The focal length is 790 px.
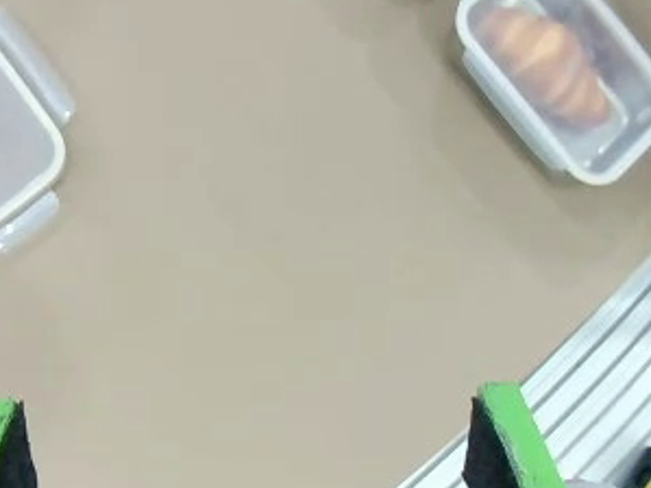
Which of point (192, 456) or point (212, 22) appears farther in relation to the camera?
point (212, 22)

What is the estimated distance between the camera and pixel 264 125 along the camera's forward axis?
24.64 inches

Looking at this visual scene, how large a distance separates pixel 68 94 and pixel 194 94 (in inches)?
4.00

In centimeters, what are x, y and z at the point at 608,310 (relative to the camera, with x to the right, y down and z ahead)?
(30.6, 7.4, 81.6)

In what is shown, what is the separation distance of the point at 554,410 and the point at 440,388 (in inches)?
8.90

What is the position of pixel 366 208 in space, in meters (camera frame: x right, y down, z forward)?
(0.033, -0.028, 0.633)

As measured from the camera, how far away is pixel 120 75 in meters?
0.609

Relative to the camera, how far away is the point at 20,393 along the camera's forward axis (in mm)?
565

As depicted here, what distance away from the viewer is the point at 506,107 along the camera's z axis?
0.627 meters

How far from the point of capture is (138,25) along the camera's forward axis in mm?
616

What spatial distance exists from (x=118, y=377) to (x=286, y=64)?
0.934 feet

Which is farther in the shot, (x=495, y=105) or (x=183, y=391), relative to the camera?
(x=495, y=105)

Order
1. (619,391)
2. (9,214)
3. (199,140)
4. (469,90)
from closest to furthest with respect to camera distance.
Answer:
1. (9,214)
2. (199,140)
3. (469,90)
4. (619,391)

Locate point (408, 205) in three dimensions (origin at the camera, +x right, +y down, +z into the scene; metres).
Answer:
(0.068, -0.030, 0.640)

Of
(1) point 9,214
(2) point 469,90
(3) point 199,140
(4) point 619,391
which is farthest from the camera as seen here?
(4) point 619,391

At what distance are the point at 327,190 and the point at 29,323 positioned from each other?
0.840 ft

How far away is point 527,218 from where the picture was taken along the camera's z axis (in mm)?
658

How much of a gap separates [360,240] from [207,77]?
7.07 inches

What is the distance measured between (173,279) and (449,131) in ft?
0.849

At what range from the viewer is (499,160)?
66.0cm

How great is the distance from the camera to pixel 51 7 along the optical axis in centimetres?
60.5

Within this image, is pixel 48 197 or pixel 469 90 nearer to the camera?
pixel 48 197

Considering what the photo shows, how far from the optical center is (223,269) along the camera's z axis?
605 mm
